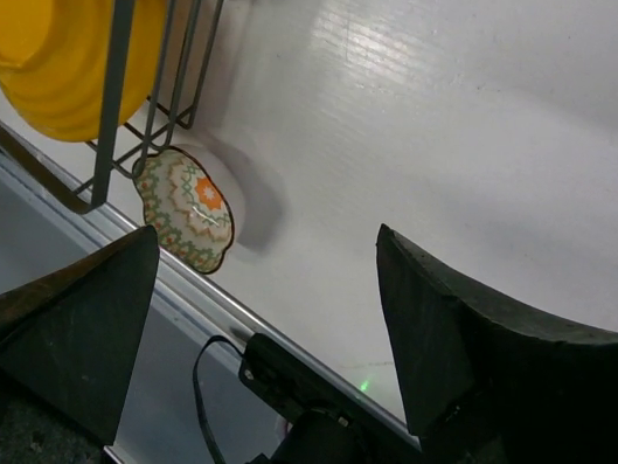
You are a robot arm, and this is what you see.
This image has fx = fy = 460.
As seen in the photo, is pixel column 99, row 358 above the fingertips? No.
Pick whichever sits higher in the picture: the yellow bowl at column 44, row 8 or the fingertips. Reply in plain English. In the picture, the yellow bowl at column 44, row 8 appears higher than the fingertips.
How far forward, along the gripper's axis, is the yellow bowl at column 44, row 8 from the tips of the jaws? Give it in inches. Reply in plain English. 5.5 inches along the approach axis.
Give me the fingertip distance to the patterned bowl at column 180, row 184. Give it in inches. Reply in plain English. About 8.9 inches from the patterned bowl at column 180, row 184.
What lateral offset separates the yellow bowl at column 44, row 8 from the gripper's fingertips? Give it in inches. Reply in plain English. 4.7 inches left.
